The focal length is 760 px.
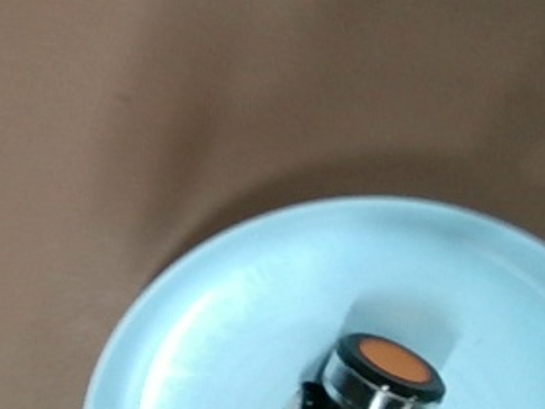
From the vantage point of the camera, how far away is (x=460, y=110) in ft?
0.759

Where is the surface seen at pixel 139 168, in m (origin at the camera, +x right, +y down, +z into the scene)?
(-0.043, -0.011, 0.238)

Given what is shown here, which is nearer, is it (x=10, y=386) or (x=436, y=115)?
(x=436, y=115)

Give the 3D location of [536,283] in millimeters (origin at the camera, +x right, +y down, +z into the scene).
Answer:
(77, 24, 231)

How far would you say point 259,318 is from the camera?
24.0 centimetres

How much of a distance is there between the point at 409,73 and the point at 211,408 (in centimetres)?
12.3

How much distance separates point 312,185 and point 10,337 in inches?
4.57

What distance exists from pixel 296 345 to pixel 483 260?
0.063 metres

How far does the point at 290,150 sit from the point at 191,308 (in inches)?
2.30

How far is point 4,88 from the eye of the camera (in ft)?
0.770

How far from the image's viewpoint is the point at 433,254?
232mm

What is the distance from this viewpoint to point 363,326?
240mm

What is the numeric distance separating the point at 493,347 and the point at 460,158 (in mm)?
59

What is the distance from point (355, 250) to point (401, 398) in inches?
1.82

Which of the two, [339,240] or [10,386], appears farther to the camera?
[10,386]

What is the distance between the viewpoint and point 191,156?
23.7cm

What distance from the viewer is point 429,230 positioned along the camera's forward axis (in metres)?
0.227

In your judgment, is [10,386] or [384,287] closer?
[384,287]

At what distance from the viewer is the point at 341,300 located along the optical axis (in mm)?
238

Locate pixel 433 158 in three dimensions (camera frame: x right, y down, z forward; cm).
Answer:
(4.7, -1.3, 23.5)

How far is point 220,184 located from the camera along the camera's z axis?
0.783 feet
